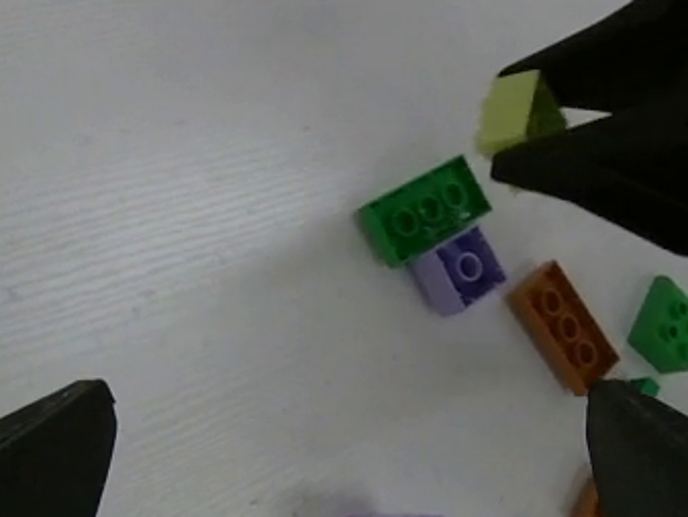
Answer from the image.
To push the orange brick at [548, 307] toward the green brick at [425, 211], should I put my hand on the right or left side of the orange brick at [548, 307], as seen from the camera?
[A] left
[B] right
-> [B]
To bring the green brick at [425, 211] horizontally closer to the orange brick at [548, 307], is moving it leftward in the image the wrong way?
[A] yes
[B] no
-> [A]
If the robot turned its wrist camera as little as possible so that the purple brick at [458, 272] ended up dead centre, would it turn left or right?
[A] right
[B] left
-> [A]
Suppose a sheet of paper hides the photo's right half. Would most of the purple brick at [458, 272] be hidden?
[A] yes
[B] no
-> [A]
